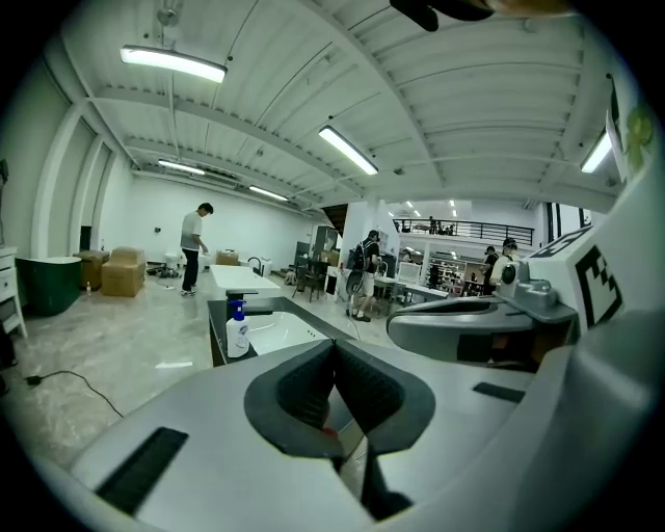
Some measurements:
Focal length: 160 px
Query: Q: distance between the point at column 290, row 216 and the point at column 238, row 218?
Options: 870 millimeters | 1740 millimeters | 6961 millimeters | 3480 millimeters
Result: 1740 millimeters
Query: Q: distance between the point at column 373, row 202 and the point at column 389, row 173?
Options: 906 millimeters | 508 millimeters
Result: 906 millimeters
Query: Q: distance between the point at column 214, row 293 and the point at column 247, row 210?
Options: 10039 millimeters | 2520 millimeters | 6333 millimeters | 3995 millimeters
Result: 3995 millimeters
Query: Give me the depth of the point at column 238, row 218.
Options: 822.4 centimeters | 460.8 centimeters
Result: 460.8 centimeters
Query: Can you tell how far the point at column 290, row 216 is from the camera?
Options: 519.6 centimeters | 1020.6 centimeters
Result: 519.6 centimeters
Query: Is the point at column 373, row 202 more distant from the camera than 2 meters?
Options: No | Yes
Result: Yes
